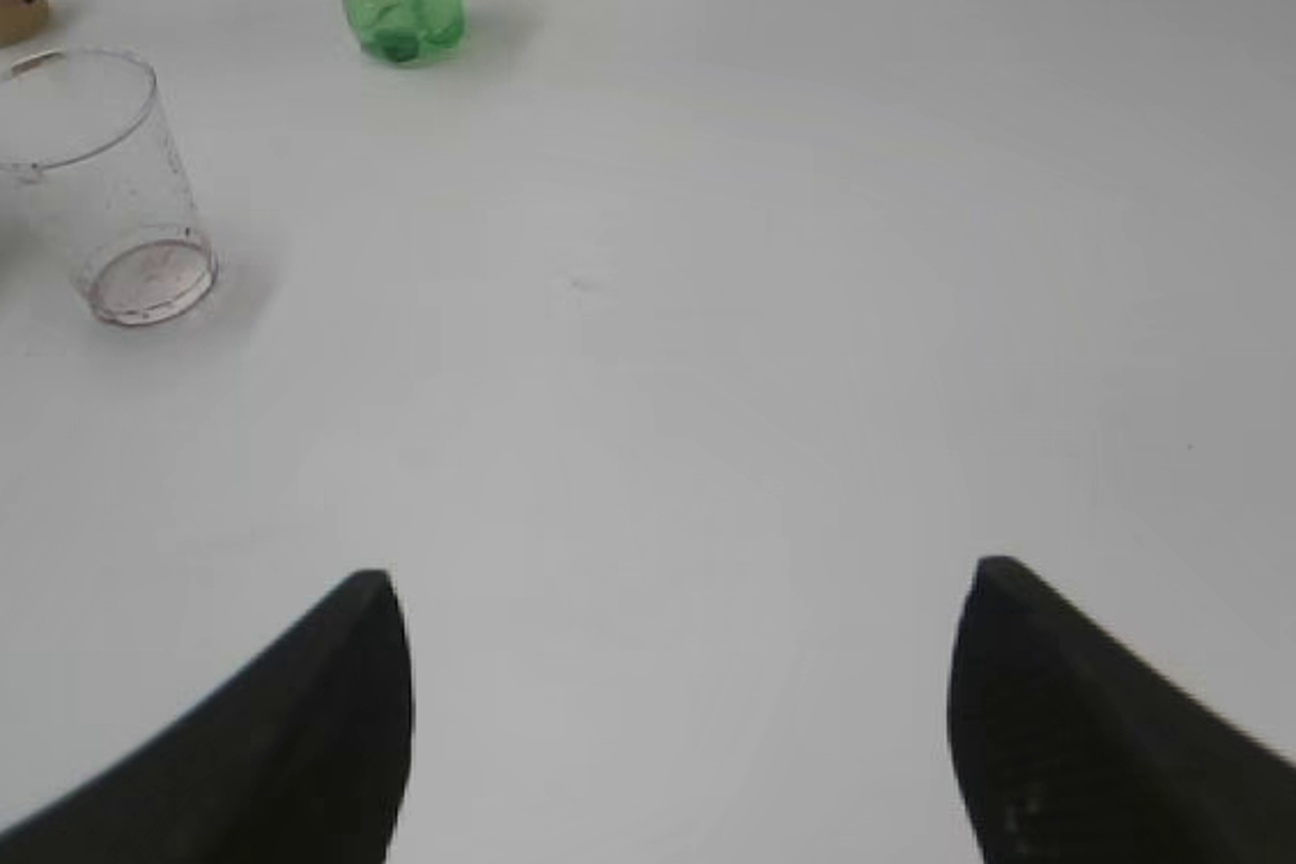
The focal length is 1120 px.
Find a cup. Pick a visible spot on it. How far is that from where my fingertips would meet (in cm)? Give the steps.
Where the fingertips would meet: at (685, 661), depth: about 12.1 cm
Cup: at (95, 189), depth: about 41.5 cm
Forward = object depth - fingertip depth = 41.5 - 12.1 = 29.4 cm
Right of the fingertips: about -21.8 cm
Down from the fingertips: about -11.1 cm
Total distance = sqrt(forward^2 + right^2 + down^2) = sqrt(29.4^2 + (-21.8)^2 + (-11.1)^2) = 38.2 cm
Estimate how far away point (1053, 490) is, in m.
0.401
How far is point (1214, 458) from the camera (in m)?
0.408
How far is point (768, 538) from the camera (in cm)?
39.4
